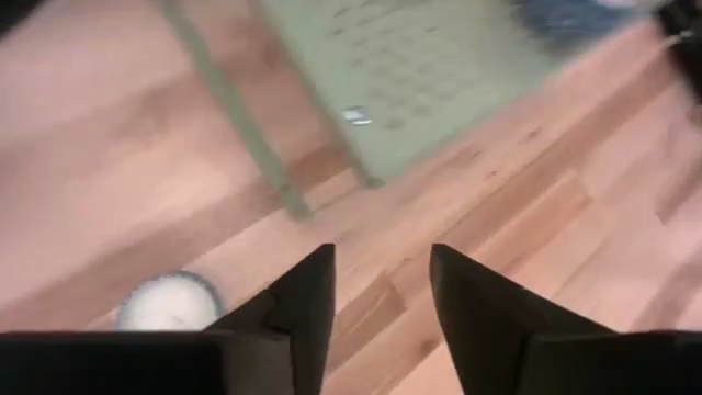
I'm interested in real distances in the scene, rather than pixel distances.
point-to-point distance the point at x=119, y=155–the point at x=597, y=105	54.1 cm
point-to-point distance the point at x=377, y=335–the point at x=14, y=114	34.1 cm
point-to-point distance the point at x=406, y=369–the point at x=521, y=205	20.9 cm
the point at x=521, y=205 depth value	38.4 cm
